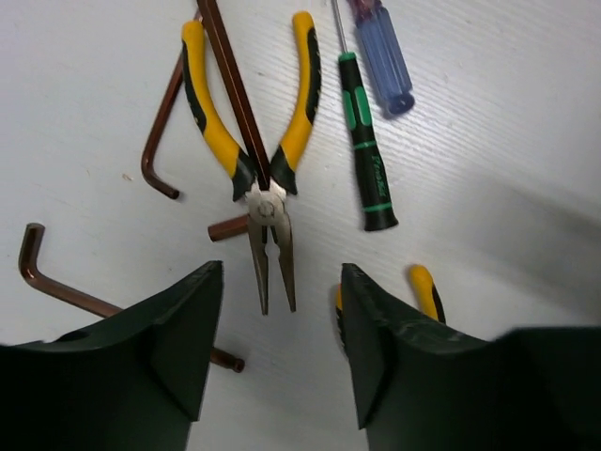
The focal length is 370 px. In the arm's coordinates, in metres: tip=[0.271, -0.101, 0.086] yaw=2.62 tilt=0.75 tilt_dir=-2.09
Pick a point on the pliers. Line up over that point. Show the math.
Pliers: pixel (268, 213)
Going straight down, the gripper lands at: (285, 244)
Gap right in the image ≈ -0.009 m
Gap up in the image ≈ 0.018 m
Image right, in the arm's axes = (cos(yaw), sin(yaw)) = (cos(2.62), sin(2.62)) = (-0.867, 0.498)
Image up, in the arm's axes = (-sin(yaw), cos(yaw)) = (-0.498, -0.867)
Move = gap right × image right + gap up × image up = -0.009 × (-0.867, 0.498) + 0.018 × (-0.498, -0.867) = (-0.001, -0.020) m
New position = tip + move = (0.271, -0.101) + (-0.001, -0.020) = (0.270, -0.121) m
Length of the move = √((-0.001)² + (-0.020)²) = 0.02002 m
Already lined up (within 0.02 m)? 0.02002 ≥ 0.02, so no
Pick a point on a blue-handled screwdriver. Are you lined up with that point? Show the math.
Blue-handled screwdriver: pixel (372, 18)
Going straight down, the gripper lands at: (285, 244)
Gap right in the image ≈ 0.046 m
Gap up in the image ≈ 0.120 m
Image right, in the arm's axes = (cos(yaw), sin(yaw)) = (cos(2.62), sin(2.62)) = (-0.867, 0.498)
Image up, in the arm's axes = (-sin(yaw), cos(yaw)) = (-0.498, -0.867)
Move = gap right × image right + gap up × image up = 0.046 × (-0.867, 0.498) + 0.120 × (-0.498, -0.867) = (-0.100, -0.081) m
New position = tip + move = (0.271, -0.101) + (-0.100, -0.081) = (0.171, -0.182) m
Length of the move = √((-0.100)² + (-0.081)²) = 0.129 m
Lined up (within 0.02 m)? 0.129 ≥ 0.02, so no
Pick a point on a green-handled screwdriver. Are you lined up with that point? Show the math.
Green-handled screwdriver: pixel (372, 182)
Going straight down, the gripper lands at: (285, 244)
Gap right in the image ≈ 0.048 m
Gap up in the image ≈ 0.035 m
Image right, in the arm's axes = (cos(yaw), sin(yaw)) = (cos(2.62), sin(2.62)) = (-0.867, 0.498)
Image up, in the arm's axes = (-sin(yaw), cos(yaw)) = (-0.498, -0.867)
Move = gap right × image right + gap up × image up = 0.048 × (-0.867, 0.498) + 0.035 × (-0.498, -0.867) = (-0.059, -0.006) m
New position = tip + move = (0.271, -0.101) + (-0.059, -0.006) = (0.212, -0.107) m
Length of the move = √((-0.059)² + (-0.006)²) = 0.059 m
Lined up (within 0.02 m)? 0.059 ≥ 0.02, so no
